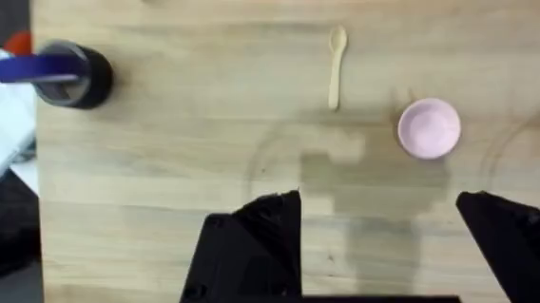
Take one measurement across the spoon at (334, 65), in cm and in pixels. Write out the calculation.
True size ≈ 11.4 cm
Edge pixels: (329, 109), (340, 25)
Size in the image = √((340 − 329)² + (109 − 25)²) = 85 px
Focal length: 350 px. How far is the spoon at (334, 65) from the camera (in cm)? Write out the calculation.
Distance from the camera = focal length × true size / size in the image = 350 × 11.4 / 85 = 46.9 cm
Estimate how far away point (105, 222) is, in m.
0.547
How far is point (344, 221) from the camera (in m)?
0.494
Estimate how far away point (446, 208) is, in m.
0.473
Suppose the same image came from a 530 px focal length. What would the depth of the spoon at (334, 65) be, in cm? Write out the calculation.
Distance from the camera = focal length × true size / size in the image = 530 × 11.4 / 85 = 71.1 cm
